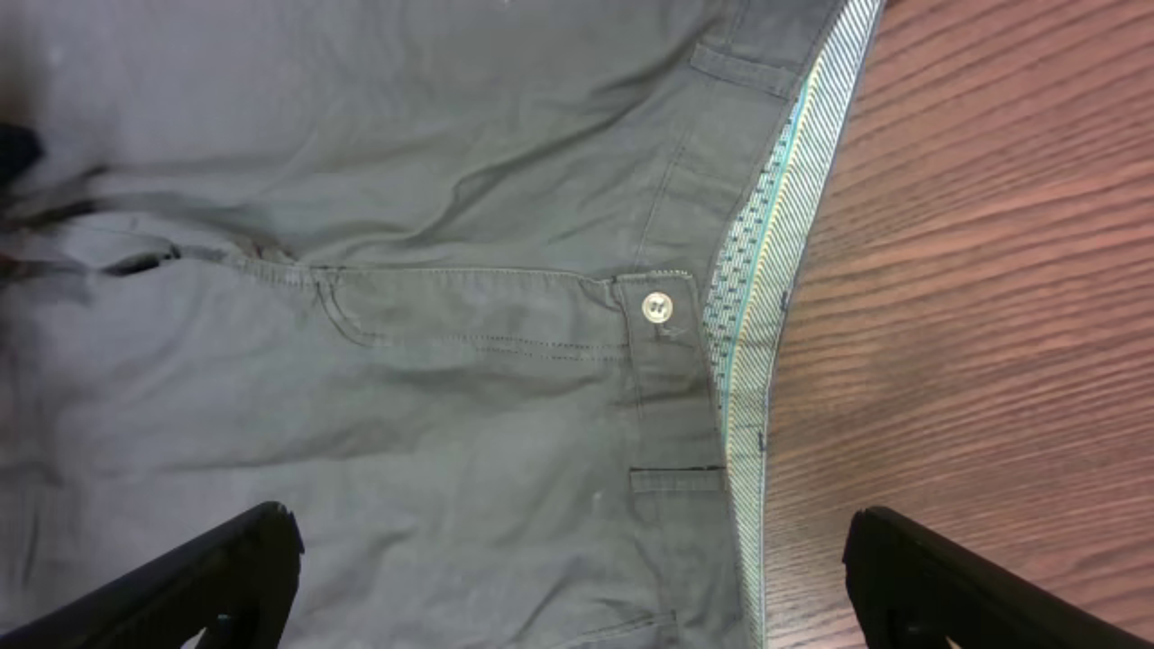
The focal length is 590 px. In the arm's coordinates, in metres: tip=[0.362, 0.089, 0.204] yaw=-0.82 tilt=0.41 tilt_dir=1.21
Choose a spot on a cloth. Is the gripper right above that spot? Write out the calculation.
Cloth: pixel (330, 327)
Going straight down, the gripper lands at: (652, 365)
Offset right in the picture ≈ -0.188 m
Offset up in the picture ≈ 0.017 m
Picture right, in the arm's axes = (cos(yaw), sin(yaw)) = (cos(-0.82), sin(-0.82)) = (0.682, -0.731)
Picture up, in the arm's axes = (-sin(yaw), cos(yaw)) = (0.731, 0.682)
Move = offset right · picture right + offset up · picture up = -0.188 · (0.682, -0.731) + 0.017 · (0.731, 0.682) = (-0.116, 0.149) m
New position = tip + move = (0.362, 0.089) + (-0.116, 0.149) = (0.246, 0.238) m
Length of the move = √((-0.116)² + 0.149²) = 0.189 m
Lined up (within 0.02 m)? 0.189 ≥ 0.02, so no
